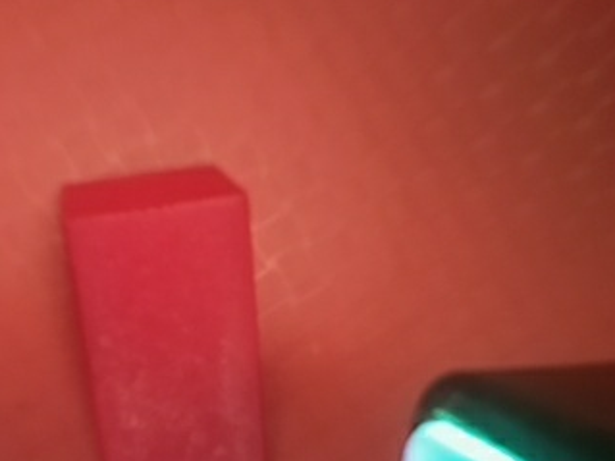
### Is the spot at x=307, y=159 farther from the camera than the small red wedge at x=164, y=344, or is it the other way around?
[A] the spot at x=307, y=159
[B] the small red wedge at x=164, y=344
A

### depth from camera for the spot at x=16, y=325
[A] 11.2 centimeters
[B] 21.8 centimeters
A

### From this vantage point, how far off is the spot at x=141, y=6?
[A] 6.1 centimeters
[B] 12.4 centimeters
B

### which is deeper the spot at x=436, y=361 or the spot at x=0, y=157
[A] the spot at x=0, y=157
[B] the spot at x=436, y=361
B

### Please tell me the depth of the spot at x=91, y=12 as seen from the camera.
[A] 12.0 centimeters
[B] 7.9 centimeters
A

### Taking depth into account, what's the distance between the spot at x=141, y=6 and the small red wedge at x=164, y=344?
[A] 10.5 centimeters
[B] 16.6 centimeters
[C] 6.7 centimeters
[D] 4.3 centimeters
C

